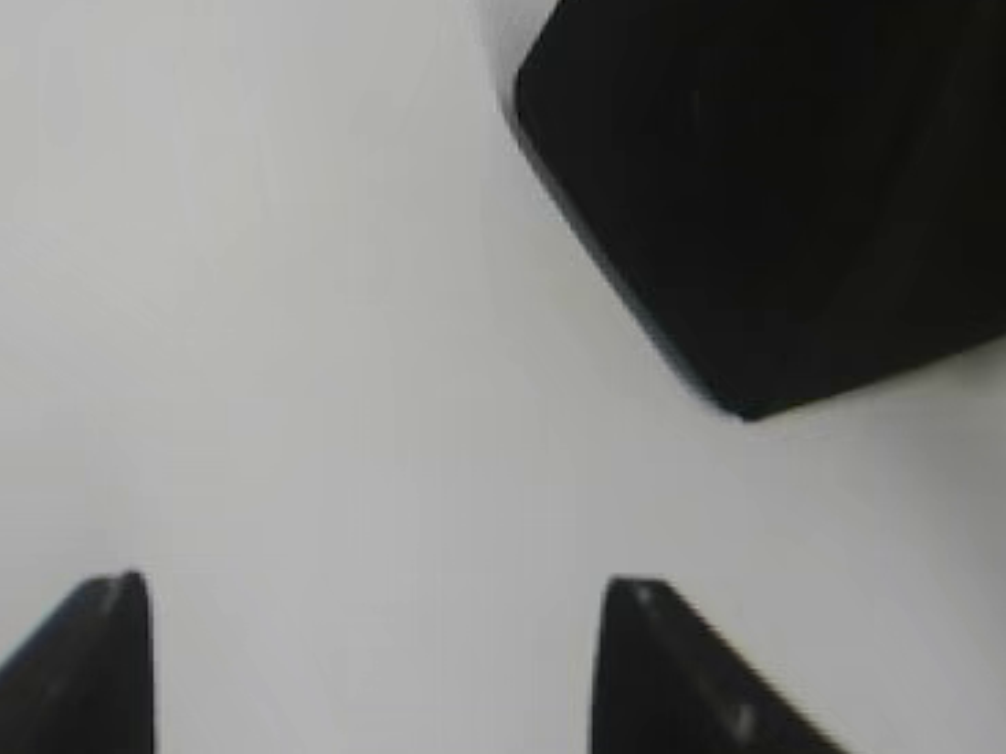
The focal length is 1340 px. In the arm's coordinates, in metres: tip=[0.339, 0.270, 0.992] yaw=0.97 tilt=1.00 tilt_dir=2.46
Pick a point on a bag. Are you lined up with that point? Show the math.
Bag: pixel (842, 56)
Spot straight below the gripper: below the picture
Error right in the picture: about 0.135 m
Error up in the picture: about 0.215 m
Picture right, in the arm's axes = (cos(yaw), sin(yaw)) = (cos(0.97), sin(0.97)) = (0.565, 0.825)
Picture up, in the arm's axes = (-sin(yaw), cos(yaw)) = (-0.825, 0.565)
Move = error right * picture right + error up * picture up = 0.135 * (0.565, 0.825) + 0.215 * (-0.825, 0.565) = (-0.101, 0.233) m
Goal = tip + move = (0.339, 0.270) + (-0.101, 0.233) = (0.238, 0.503) m
Length of the move = sqrt((-0.101)^2 + 0.233^2) = 0.254 m
Lined up (within 0.02 m)? 0.254 >= 0.02, so no
